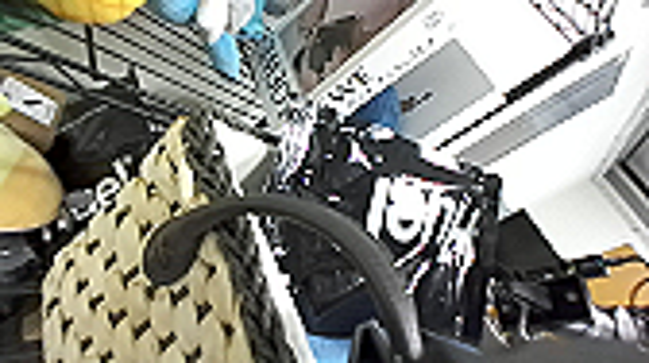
In the comparison between the surface at (48,195) and the surface at (121,144), the closer to the camera is the surface at (48,195).
Between the surface at (36,110) and the surface at (121,144), the distance is 14.8 centimeters.
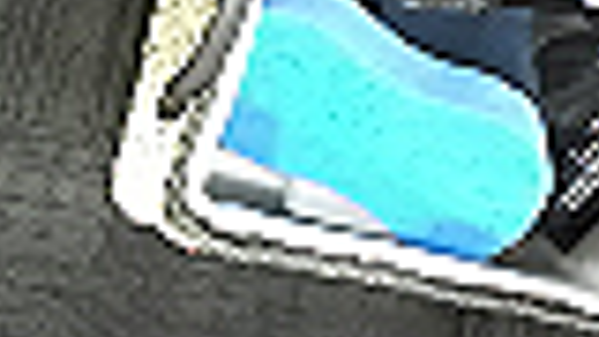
In the comparison between the surface at (340,18) and the surface at (198,71), the closer to the camera is the surface at (198,71).
Between the surface at (340,18) and the surface at (475,168), the distance is 12.6 centimeters.
